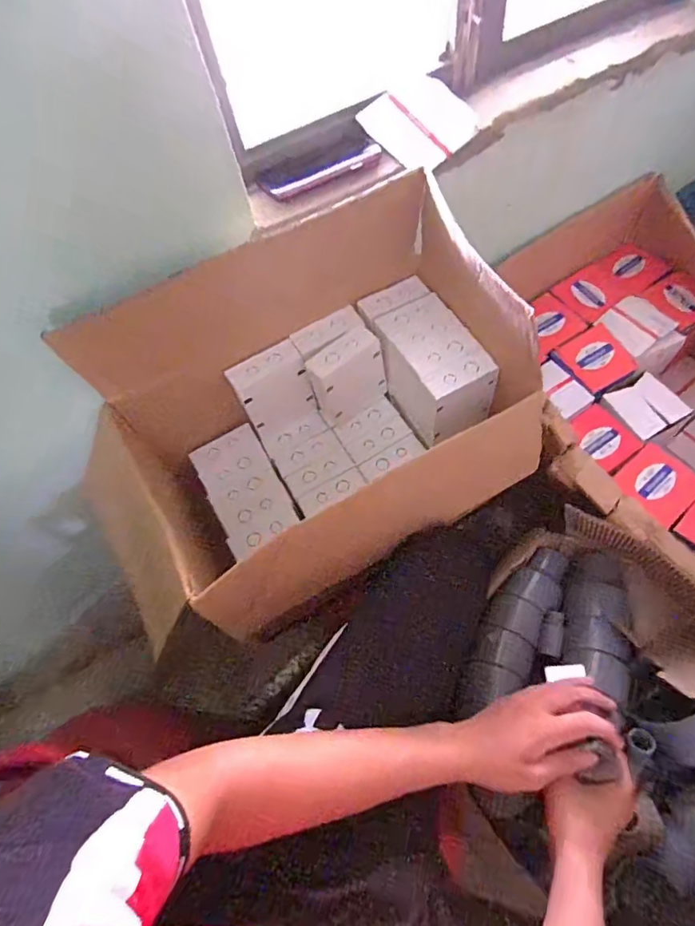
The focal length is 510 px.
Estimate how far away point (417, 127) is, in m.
0.672
